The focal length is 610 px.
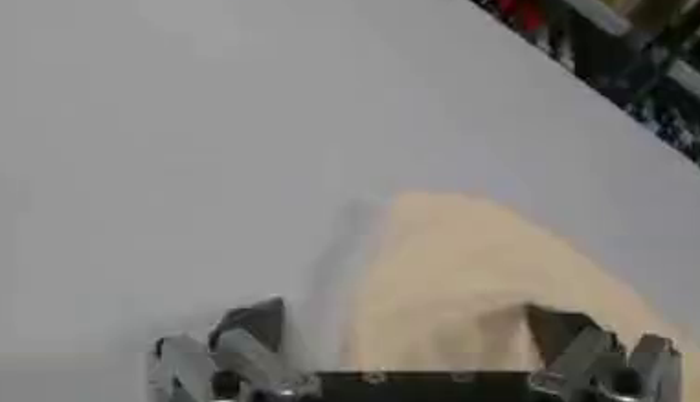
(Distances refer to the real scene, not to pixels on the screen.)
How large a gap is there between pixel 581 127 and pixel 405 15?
0.185 metres

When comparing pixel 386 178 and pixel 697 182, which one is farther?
pixel 697 182

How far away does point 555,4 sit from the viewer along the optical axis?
1.467m

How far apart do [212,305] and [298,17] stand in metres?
0.227

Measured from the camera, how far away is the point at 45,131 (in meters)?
0.226

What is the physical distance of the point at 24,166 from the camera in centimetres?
21.3

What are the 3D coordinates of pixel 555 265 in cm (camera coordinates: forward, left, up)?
(34.0, -11.6, -3.6)

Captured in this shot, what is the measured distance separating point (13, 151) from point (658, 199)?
0.483 meters

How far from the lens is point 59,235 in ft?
0.665

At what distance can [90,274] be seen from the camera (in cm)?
20.0

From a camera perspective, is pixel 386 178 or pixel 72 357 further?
pixel 386 178

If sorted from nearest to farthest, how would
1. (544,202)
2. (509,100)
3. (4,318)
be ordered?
(4,318) < (544,202) < (509,100)

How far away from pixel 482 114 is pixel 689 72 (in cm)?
107.2

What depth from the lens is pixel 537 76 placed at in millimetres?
547

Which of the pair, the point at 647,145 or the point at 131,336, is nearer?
the point at 131,336

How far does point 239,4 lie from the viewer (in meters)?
0.357

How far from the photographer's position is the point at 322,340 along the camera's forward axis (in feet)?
0.758

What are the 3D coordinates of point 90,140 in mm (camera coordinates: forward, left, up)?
(234, 99, 23)

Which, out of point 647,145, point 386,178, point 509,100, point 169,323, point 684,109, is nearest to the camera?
point 169,323

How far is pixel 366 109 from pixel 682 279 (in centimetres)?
26.8

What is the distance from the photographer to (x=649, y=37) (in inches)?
47.13

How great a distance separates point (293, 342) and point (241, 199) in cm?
6.6

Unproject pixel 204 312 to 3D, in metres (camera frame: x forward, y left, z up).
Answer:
(0.213, 0.050, -0.038)
